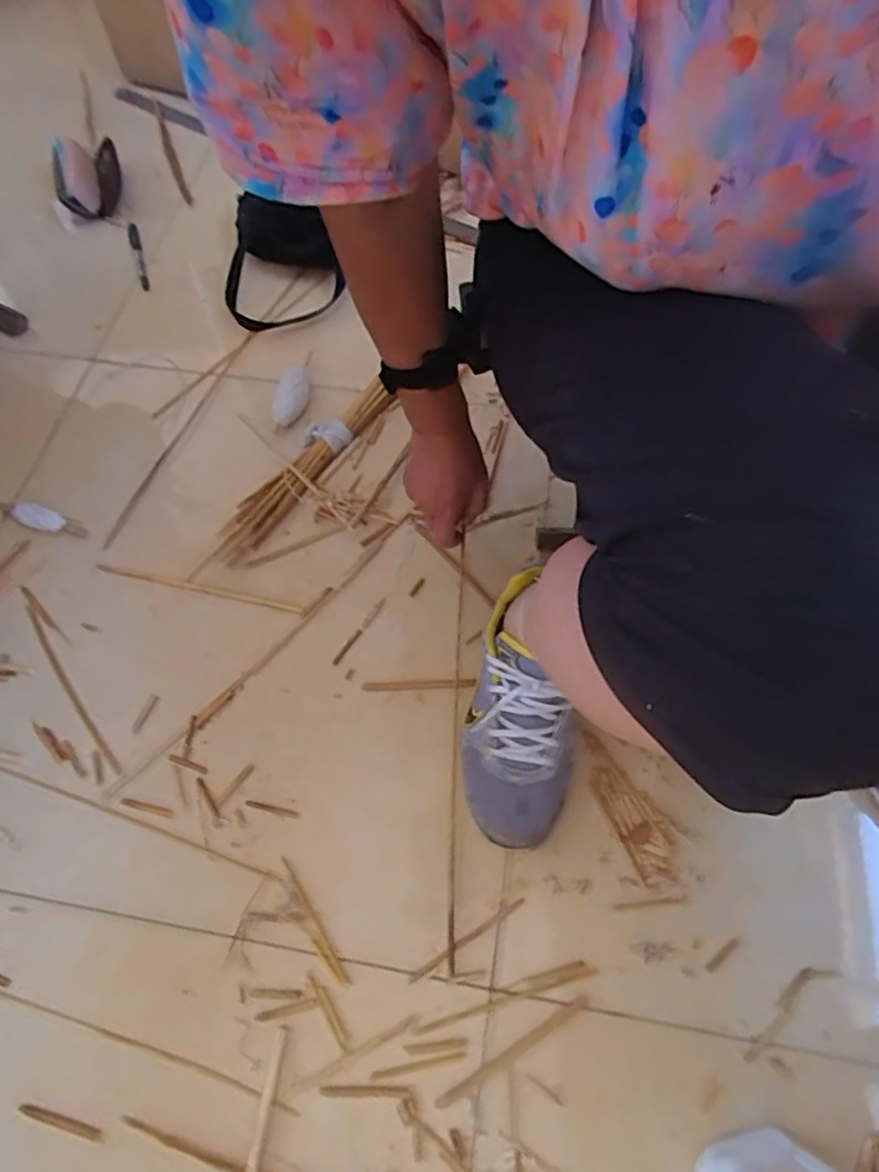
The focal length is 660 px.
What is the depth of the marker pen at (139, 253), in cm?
92.2
